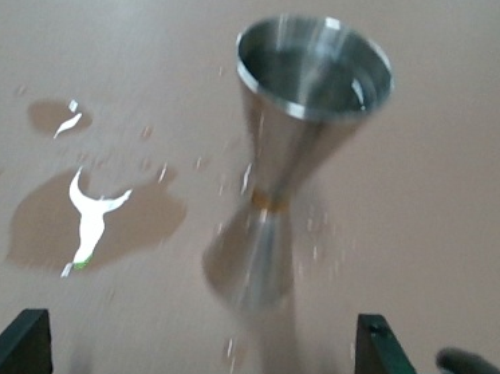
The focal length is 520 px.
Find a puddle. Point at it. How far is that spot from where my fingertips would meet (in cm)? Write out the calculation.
Where the fingertips would meet: pixel (203, 338), depth ~ 16.4 cm
Puddle: pixel (66, 231), depth ~ 23.6 cm
Ahead = object depth - fingertip depth = 23.6 - 16.4 = 7.2 cm
Right of the fingertips ~ -6.7 cm
Down from the fingertips ~ -2.2 cm
Straight-line distance = sqrt(ahead**2 + right**2 + down**2) = sqrt(7.2**2 + (-6.7)**2 + (-2.2)**2) = 10.1 cm
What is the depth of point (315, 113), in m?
0.161
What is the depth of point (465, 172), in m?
0.303
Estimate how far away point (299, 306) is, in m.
0.228
